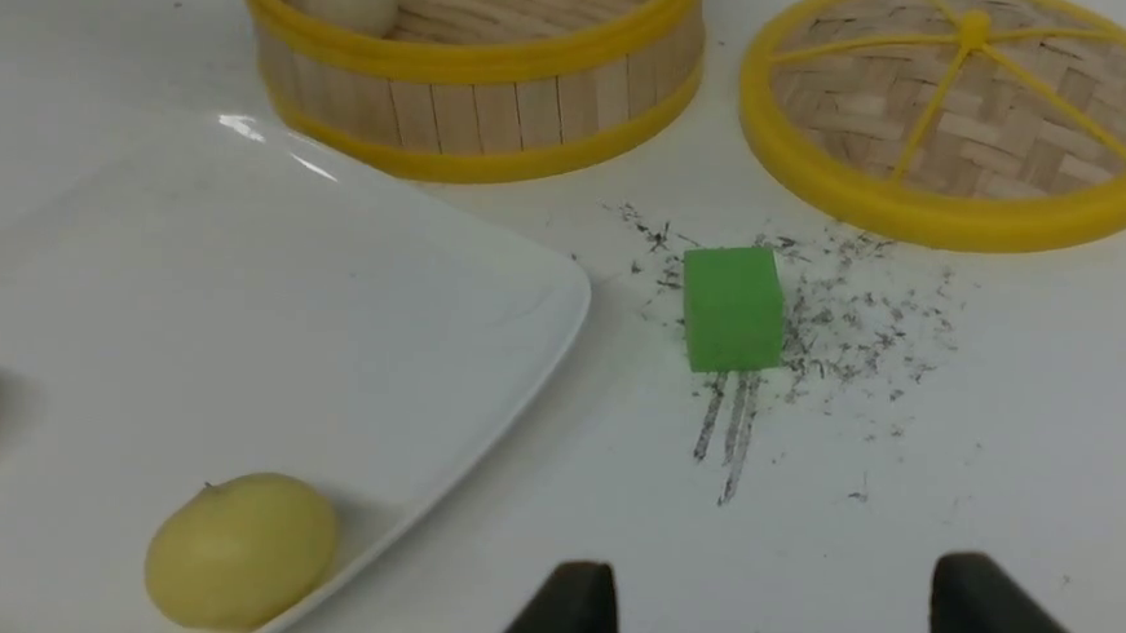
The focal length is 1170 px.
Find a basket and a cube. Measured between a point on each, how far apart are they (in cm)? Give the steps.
Basket: pixel (529, 72), depth ≈ 50.4 cm
Cube: pixel (731, 279), depth ≈ 44.2 cm
Offset in the image plane ≈ 12.6 cm
Depth offset = 50.4 − 44.2 = 6.2 cm
Straight-line distance = √(offset in the image plane² + depth offset²) = √(12.6² + 6.2²) = 14.0 cm
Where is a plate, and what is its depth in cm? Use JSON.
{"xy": [242, 315], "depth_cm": 46.1}
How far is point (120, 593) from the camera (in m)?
0.369
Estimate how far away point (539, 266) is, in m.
0.466
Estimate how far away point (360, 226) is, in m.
0.501
